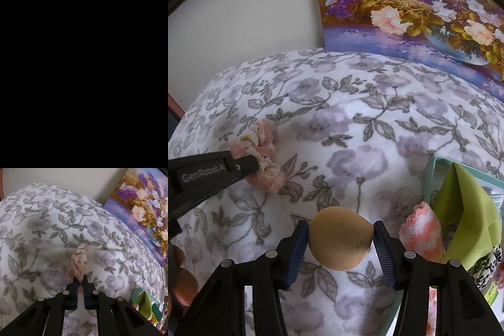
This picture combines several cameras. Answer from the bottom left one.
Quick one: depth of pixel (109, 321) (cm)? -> 3.9 centimetres
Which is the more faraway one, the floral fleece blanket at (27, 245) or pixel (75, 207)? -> pixel (75, 207)
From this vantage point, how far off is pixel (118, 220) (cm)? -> 32.2 centimetres
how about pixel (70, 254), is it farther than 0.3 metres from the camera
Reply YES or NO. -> NO
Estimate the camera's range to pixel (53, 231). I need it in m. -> 0.190 metres
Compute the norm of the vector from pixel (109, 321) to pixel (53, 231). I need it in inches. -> 8.2 inches
